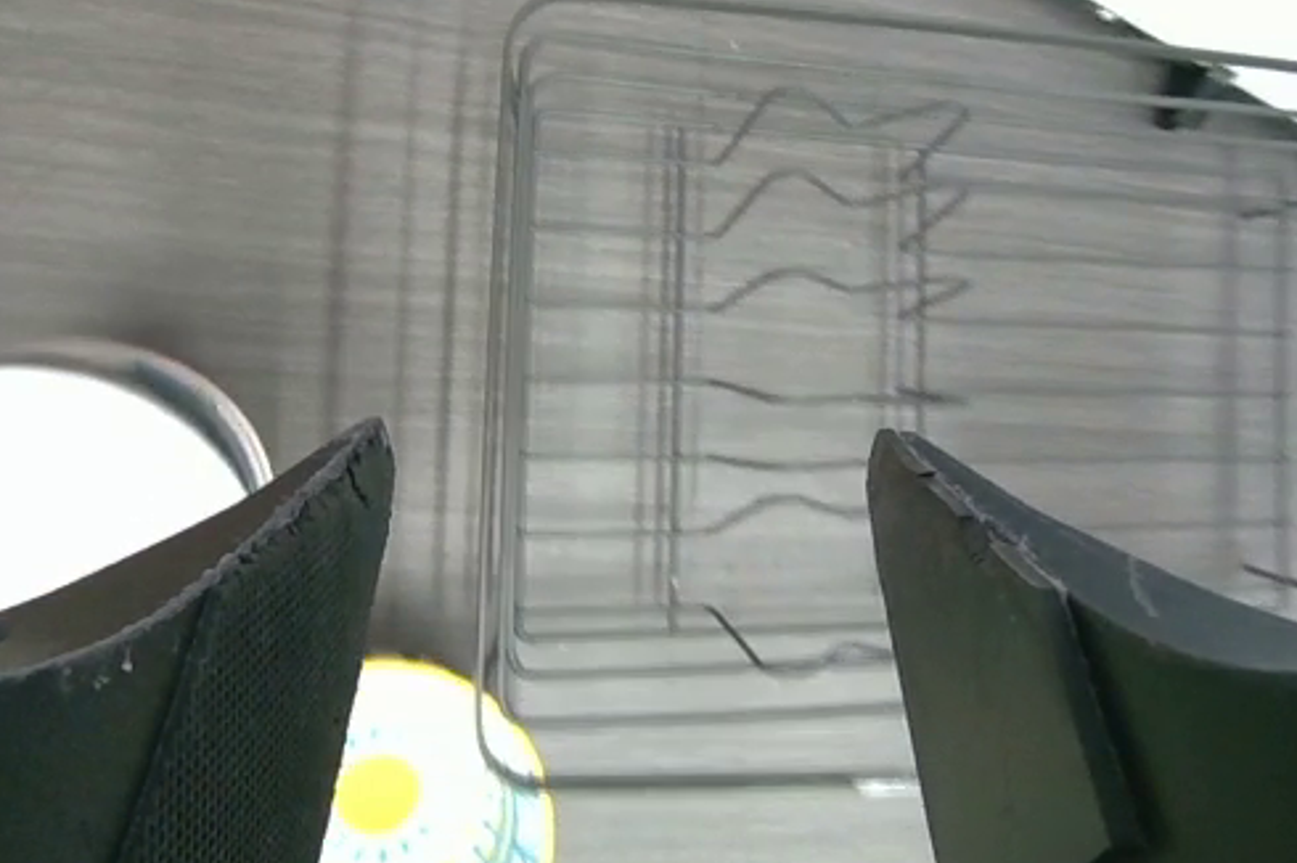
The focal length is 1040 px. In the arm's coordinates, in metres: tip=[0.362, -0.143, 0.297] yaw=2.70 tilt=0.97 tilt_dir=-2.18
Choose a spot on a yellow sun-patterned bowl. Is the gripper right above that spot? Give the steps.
Yellow sun-patterned bowl: pixel (435, 853)
Spot straight below the gripper: (485, 410)
Gap right in the image ~ -0.019 m
Gap up in the image ~ -0.165 m
Image right, in the arm's axes = (cos(yaw), sin(yaw)) = (cos(2.70), sin(2.70)) = (-0.904, 0.427)
Image up, in the arm's axes = (-sin(yaw), cos(yaw)) = (-0.427, -0.904)
Move = gap right * image right + gap up * image up = -0.019 * (-0.904, 0.427) + (-0.165) * (-0.427, -0.904) = (0.088, 0.141) m
Goal = tip + move = (0.362, -0.143) + (0.088, 0.141) = (0.450, -0.002) m
Length of the move = sqrt(0.088**2 + 0.141**2) = 0.166 m
Lined up (within 0.02 m)? 0.166 >= 0.02, so no
